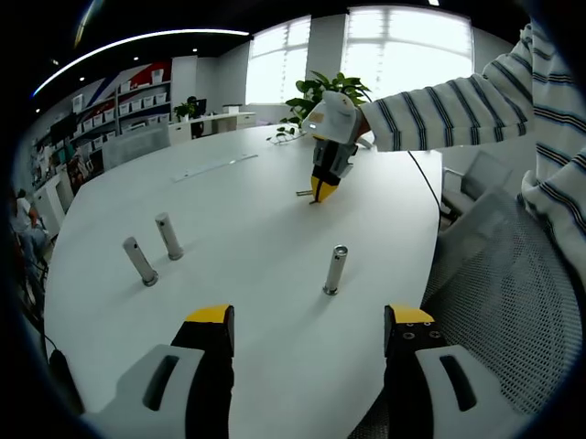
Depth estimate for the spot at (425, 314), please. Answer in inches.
3.4 inches.
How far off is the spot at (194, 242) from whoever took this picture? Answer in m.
0.252 metres.
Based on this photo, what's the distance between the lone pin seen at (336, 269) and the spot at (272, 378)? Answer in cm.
12.2 centimetres.
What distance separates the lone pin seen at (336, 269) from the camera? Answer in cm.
18.6 centimetres.
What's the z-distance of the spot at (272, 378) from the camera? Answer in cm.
12.5 centimetres.
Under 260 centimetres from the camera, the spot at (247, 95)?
No.
